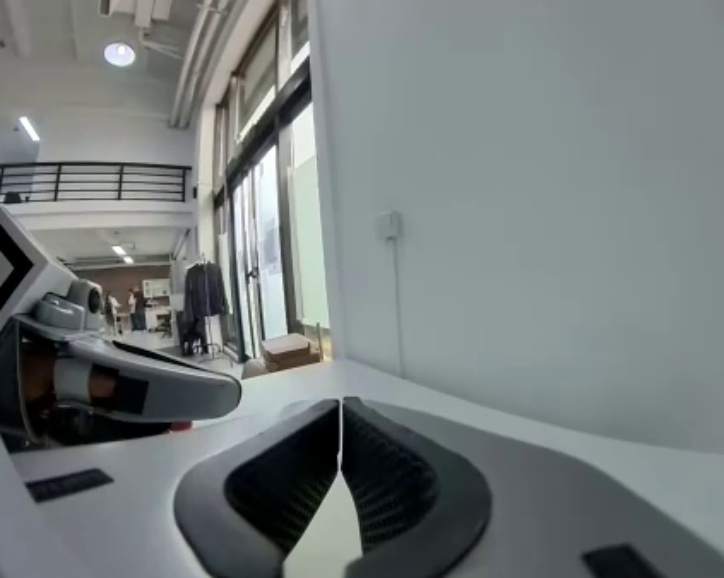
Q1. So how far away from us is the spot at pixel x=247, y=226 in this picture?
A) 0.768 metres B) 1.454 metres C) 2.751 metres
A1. C) 2.751 metres

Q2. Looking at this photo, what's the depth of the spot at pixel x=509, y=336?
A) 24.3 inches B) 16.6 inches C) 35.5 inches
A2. A) 24.3 inches

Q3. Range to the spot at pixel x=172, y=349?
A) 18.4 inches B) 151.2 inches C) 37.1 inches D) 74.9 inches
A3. B) 151.2 inches

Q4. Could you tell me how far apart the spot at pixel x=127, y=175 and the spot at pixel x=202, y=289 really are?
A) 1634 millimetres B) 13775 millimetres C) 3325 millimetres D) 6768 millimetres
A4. C) 3325 millimetres

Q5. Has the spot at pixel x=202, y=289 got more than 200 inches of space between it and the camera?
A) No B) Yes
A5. A) No

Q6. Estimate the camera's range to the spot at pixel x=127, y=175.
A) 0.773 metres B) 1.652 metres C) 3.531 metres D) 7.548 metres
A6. C) 3.531 metres

